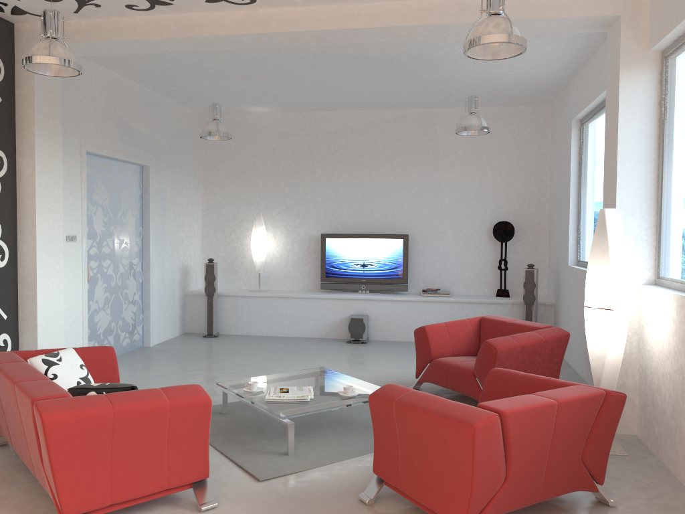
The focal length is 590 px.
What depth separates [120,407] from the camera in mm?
3102

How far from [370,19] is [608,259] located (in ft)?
8.85

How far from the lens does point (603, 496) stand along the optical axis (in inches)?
136

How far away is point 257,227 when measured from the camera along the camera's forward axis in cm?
926

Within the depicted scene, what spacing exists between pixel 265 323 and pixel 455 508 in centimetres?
638

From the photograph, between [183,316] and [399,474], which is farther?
[183,316]

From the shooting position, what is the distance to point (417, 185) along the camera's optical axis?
362 inches

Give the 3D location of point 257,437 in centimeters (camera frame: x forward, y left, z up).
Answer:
(456, 66, -139)

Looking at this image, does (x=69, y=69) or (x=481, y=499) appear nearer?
(x=481, y=499)

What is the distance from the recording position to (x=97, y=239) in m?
7.04

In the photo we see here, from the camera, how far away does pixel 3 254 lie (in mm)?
5427

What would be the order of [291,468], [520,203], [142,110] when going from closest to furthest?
[291,468]
[142,110]
[520,203]

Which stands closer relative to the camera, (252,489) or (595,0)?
(252,489)

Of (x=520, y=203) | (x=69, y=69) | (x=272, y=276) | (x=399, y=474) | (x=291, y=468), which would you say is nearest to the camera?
(x=399, y=474)

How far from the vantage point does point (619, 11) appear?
4618mm

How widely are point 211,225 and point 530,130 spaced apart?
526cm

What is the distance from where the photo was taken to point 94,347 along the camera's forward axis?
4.59 metres

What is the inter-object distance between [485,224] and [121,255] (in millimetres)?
5240

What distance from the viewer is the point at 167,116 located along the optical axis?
856 cm

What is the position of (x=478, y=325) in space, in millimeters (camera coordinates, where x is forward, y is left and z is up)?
(6095, -1399, -704)

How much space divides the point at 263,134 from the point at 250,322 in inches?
119

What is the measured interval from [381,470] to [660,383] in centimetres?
218

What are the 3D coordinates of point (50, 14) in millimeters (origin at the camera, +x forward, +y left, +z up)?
(4063, 2000, 1661)
